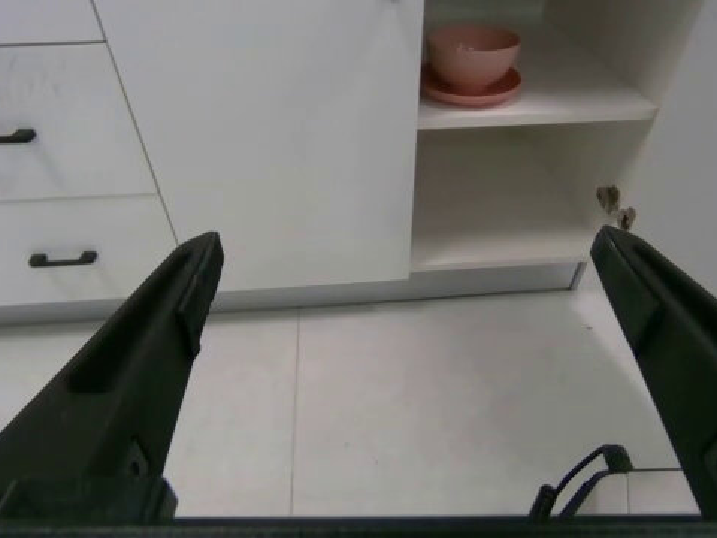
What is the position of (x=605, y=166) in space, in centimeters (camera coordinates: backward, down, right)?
(-84.6, -18.0, 43.6)

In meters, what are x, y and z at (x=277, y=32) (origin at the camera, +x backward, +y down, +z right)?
(-0.604, -0.287, -0.097)

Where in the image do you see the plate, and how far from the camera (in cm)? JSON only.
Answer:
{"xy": [474, 93], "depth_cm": 72.8}

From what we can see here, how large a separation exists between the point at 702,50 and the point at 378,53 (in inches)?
16.71

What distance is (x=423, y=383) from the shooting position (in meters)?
0.831

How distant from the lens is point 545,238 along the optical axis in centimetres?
91.0

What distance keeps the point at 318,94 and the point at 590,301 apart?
0.654 m

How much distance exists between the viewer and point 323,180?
736mm

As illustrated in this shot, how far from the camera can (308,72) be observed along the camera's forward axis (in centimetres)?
63.7

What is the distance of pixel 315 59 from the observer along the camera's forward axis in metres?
0.627

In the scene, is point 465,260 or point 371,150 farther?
point 465,260

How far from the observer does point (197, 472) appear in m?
0.737

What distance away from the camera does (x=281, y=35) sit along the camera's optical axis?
60.6 cm

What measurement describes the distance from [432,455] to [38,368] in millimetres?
700

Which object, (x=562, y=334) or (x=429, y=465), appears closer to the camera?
(x=429, y=465)

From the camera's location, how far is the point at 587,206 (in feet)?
2.993

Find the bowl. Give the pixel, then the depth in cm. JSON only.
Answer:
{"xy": [474, 56], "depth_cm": 69.5}

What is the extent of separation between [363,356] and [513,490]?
0.324 metres
